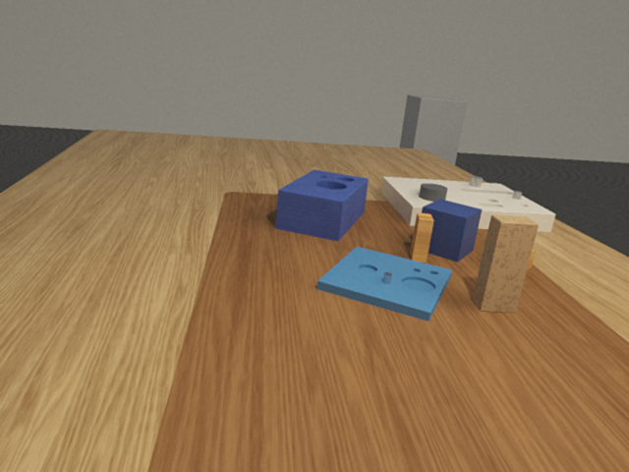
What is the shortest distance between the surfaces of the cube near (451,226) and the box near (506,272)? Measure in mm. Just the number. 94
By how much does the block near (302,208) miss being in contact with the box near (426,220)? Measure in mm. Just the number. 85
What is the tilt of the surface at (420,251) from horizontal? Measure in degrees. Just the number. 90
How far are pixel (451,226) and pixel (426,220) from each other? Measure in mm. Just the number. 41
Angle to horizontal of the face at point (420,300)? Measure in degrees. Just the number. 0
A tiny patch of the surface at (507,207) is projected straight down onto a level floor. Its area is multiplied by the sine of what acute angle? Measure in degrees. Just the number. 89
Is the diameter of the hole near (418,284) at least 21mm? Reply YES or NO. YES.
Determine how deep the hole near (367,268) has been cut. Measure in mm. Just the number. 4
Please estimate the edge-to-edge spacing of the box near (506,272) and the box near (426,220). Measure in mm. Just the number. 89
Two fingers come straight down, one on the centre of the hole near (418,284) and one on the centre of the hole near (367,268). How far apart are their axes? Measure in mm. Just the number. 54
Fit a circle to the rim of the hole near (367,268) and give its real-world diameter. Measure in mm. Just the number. 20
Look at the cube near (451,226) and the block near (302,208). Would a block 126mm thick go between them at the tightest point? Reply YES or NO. NO.
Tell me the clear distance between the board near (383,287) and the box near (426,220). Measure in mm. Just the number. 17
